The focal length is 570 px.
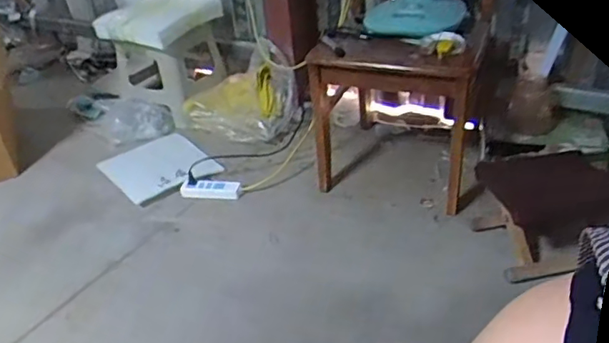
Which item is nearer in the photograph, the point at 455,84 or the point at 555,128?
the point at 455,84

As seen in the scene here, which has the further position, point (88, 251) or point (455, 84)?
point (88, 251)

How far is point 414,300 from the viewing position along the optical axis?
4.693 ft

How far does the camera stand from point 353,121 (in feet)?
6.675

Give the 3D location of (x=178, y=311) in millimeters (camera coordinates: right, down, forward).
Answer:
(-313, 346, 1415)

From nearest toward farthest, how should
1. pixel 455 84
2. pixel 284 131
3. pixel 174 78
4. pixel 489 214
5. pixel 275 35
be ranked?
1. pixel 455 84
2. pixel 489 214
3. pixel 284 131
4. pixel 174 78
5. pixel 275 35

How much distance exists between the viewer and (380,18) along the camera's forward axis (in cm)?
146.9

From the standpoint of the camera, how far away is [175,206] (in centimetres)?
173.4

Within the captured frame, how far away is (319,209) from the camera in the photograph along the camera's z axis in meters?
1.714

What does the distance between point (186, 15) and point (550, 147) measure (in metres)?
1.403

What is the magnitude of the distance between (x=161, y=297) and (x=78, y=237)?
330mm

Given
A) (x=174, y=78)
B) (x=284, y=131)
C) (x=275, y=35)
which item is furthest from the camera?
(x=275, y=35)

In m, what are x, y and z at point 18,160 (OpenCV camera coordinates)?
(-1.043, -0.040, 2.079)

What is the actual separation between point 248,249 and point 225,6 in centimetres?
122.2

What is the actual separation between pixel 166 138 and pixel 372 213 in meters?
0.924

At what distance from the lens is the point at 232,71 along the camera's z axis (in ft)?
7.886

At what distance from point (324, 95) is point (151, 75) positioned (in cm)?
77.1

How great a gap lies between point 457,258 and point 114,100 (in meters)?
1.706

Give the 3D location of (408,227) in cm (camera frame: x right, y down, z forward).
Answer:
(28.2, 15.2, 154.5)

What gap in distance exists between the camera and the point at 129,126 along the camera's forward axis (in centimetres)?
217.8

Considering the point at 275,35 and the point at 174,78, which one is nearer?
the point at 174,78

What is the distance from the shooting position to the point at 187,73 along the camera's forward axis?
96.38 inches

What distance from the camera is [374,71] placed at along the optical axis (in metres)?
1.411
